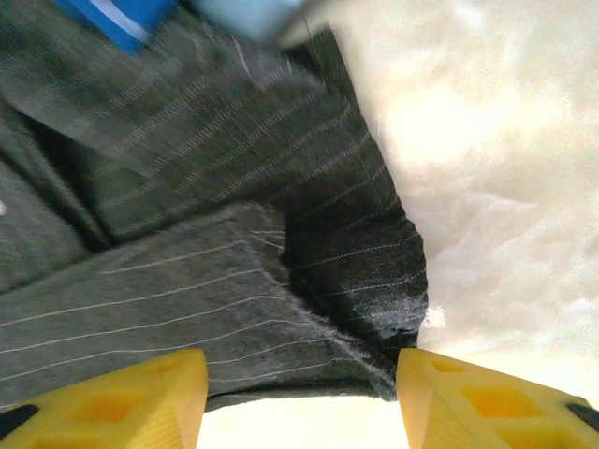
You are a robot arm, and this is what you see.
what's the side-to-side gap from the fingers to the blue garment seen at (127, 21)
In centimetres, please. left 4.3
Distance the end effector must still advance to draw level with the dark charcoal shirt seen at (198, 195) (centimetres)? Number only. 5.2
Estimate how far from the lens the blue garment seen at (127, 21) is. In centimetres, please. Number only. 9.0
Compared with the jaws, is the dark charcoal shirt seen at (198, 195) on the left or the right? left
Need the vertical delta between the gripper's pointing axis and the blue garment seen at (127, 21) in gripper coordinates. In centimetres, please. up 7.9
